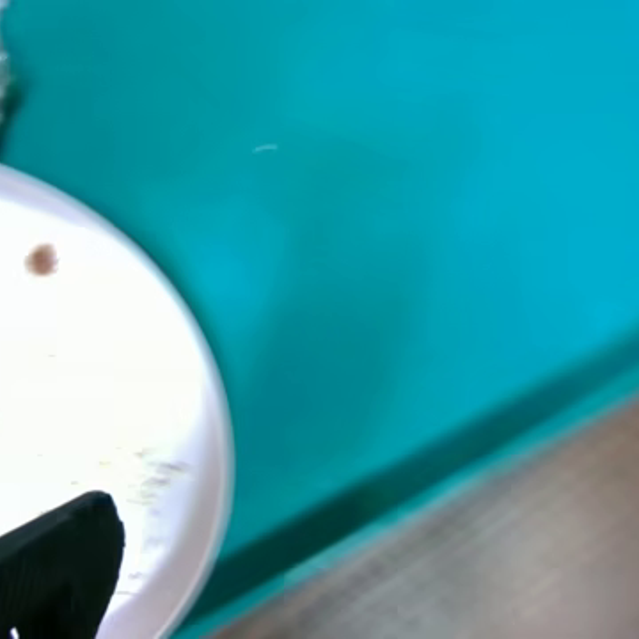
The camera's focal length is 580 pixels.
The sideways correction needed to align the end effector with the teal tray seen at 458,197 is 2 cm right.
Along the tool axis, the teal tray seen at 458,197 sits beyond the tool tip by 13 cm.
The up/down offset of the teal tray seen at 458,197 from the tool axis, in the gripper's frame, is 2 cm up.
